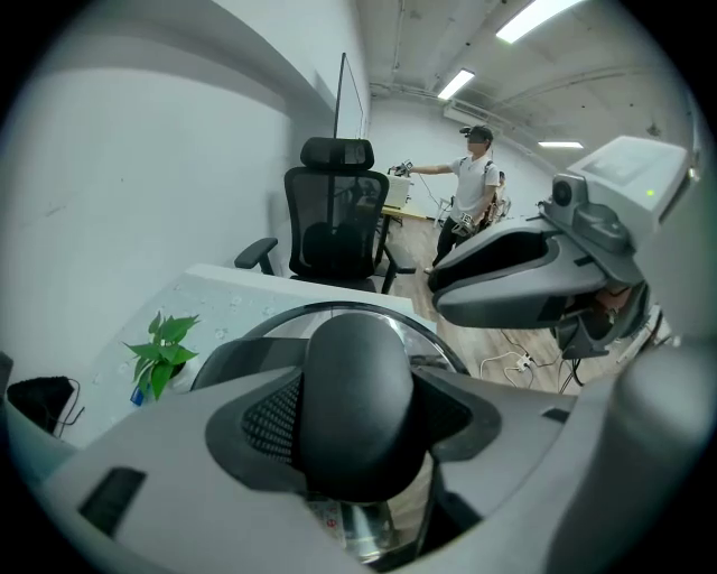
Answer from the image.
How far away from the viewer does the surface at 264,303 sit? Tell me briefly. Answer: From the viewpoint of this photo, the surface at 264,303 is 11.9 inches away.
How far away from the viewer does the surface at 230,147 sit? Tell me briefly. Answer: From the viewpoint of this photo, the surface at 230,147 is 17.6 inches away.
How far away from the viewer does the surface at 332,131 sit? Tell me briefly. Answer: From the viewpoint of this photo, the surface at 332,131 is 55.5 inches away.
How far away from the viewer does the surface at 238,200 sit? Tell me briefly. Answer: From the viewpoint of this photo, the surface at 238,200 is 23.0 inches away.
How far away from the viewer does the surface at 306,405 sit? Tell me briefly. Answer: From the viewpoint of this photo, the surface at 306,405 is 2.8 inches away.
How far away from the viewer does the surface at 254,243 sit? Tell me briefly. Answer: From the viewpoint of this photo, the surface at 254,243 is 23.5 inches away.
